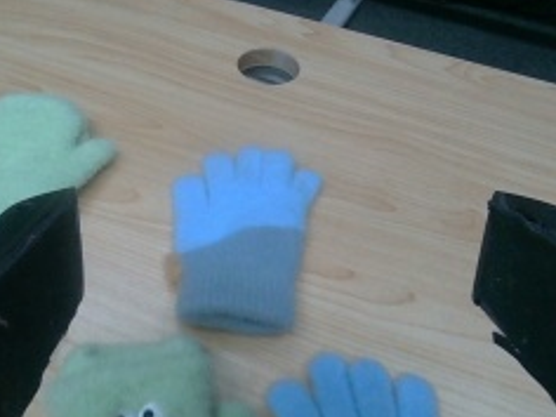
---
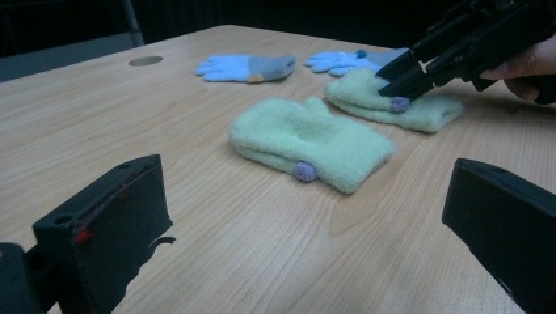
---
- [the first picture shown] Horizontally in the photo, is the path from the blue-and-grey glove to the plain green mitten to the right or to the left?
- left
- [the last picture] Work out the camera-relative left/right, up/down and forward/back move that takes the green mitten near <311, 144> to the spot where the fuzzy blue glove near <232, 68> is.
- left by 8.1 cm; up by 10.5 cm; forward by 16.5 cm
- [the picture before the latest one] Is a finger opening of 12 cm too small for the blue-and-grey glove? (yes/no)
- no
